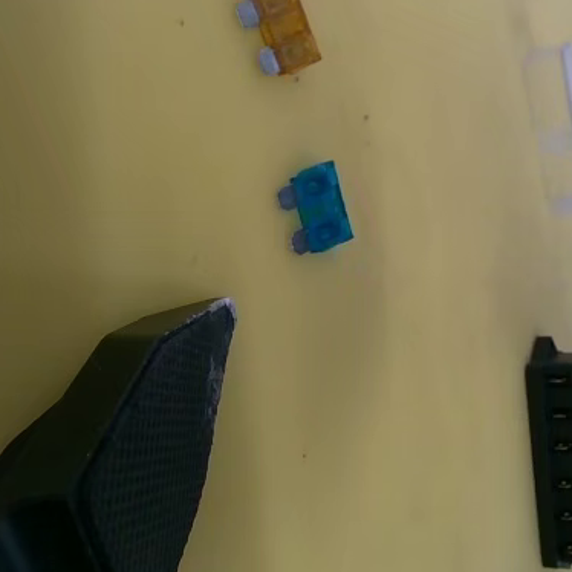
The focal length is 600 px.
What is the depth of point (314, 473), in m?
0.12
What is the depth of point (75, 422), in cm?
6.4
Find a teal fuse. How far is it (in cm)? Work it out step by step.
Location: (321, 207)
Opposite edges: (303, 171), (326, 250)
Apparent span = √((326 - 303)² + (250 - 171)²) = 82 px
Real span ≈ 1.7 cm
Distance = focal length × real span / apparent span = 600 × 1.7 / 82 = 12.4 cm
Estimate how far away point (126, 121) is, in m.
0.09
